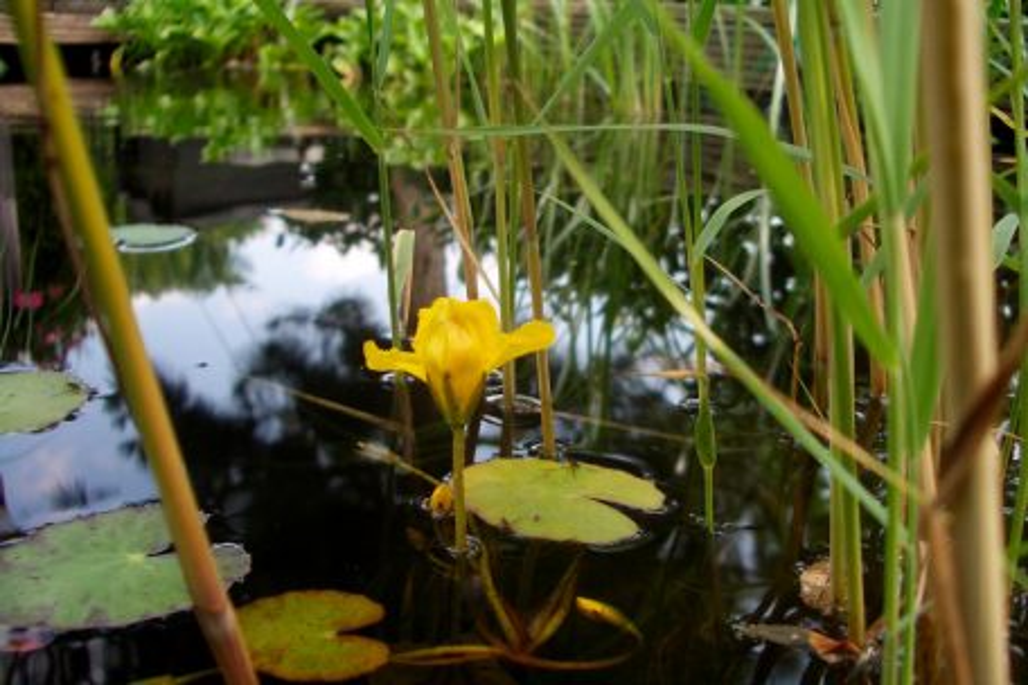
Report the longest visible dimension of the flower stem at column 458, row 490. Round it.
approximately 0.04 m
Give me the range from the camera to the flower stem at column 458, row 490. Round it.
approximately 0.43 m
